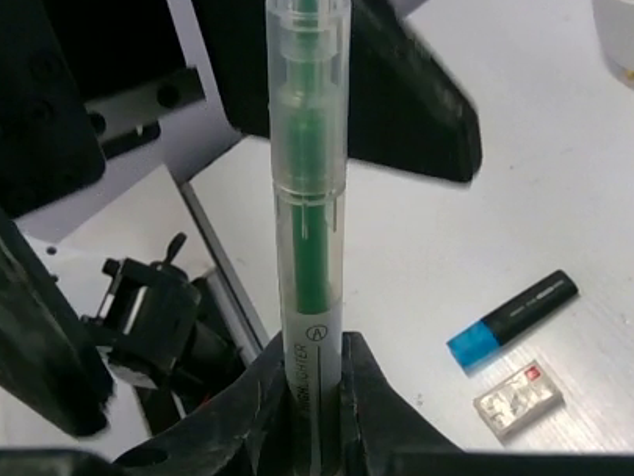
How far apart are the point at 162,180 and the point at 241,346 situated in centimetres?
26.8

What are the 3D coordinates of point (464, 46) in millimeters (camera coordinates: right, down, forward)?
(155, -201, 646)

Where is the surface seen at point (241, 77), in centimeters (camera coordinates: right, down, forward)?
(-1.6, -3.5, 13.6)

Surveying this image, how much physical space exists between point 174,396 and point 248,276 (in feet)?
0.44

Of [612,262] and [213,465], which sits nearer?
[213,465]

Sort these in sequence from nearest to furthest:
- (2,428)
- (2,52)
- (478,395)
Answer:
(2,52) → (478,395) → (2,428)

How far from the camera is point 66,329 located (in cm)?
6.9

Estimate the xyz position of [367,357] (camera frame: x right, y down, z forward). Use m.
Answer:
(0.010, 0.023, 0.119)

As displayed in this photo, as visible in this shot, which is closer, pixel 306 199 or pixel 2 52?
pixel 306 199

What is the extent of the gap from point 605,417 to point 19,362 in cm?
41.4

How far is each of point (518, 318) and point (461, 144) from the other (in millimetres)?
383

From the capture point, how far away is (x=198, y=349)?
20.16 inches

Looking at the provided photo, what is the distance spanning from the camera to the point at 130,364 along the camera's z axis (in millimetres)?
451

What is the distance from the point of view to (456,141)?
0.10m

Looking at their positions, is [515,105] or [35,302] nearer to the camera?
[35,302]

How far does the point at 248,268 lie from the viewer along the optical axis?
615mm

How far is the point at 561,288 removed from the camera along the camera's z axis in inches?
17.67

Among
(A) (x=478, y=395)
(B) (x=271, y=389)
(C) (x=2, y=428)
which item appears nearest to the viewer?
(B) (x=271, y=389)

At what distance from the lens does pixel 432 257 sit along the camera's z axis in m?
0.53

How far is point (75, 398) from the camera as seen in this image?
69 mm

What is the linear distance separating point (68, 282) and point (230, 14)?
0.37 m

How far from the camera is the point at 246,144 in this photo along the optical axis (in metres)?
0.72

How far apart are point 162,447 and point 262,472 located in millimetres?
16
